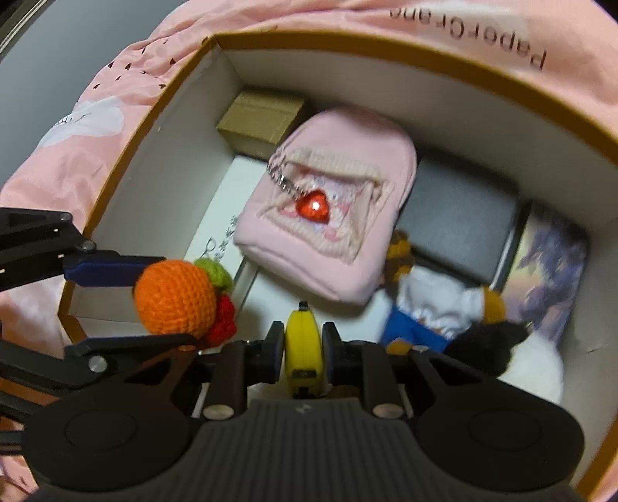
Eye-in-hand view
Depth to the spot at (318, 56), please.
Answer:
about 5.5 inches
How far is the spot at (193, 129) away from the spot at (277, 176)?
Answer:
about 3.0 inches
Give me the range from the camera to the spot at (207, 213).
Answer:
about 8.8 inches
